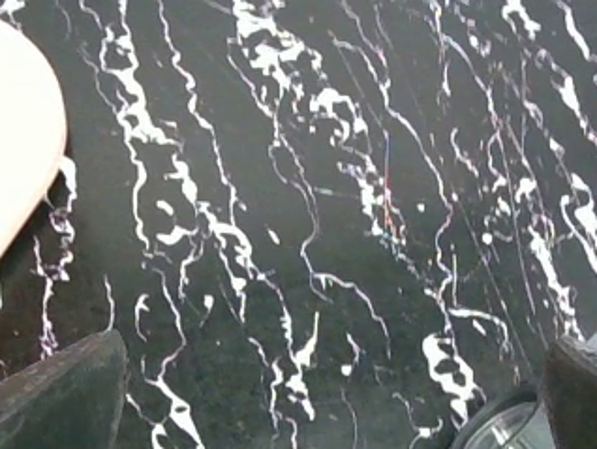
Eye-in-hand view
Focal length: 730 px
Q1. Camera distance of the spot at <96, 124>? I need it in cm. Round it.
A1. About 48 centimeters.

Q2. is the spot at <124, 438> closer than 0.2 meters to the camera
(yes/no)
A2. No.

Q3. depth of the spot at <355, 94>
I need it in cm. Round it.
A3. About 53 centimeters.

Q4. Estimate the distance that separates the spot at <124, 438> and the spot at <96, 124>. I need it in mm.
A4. About 203 millimeters.

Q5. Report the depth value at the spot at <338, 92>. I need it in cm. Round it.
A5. About 52 centimeters.

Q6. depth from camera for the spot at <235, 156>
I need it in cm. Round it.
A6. About 49 centimeters.

